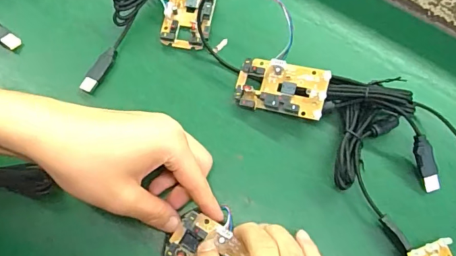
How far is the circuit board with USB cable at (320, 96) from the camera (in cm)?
33.6
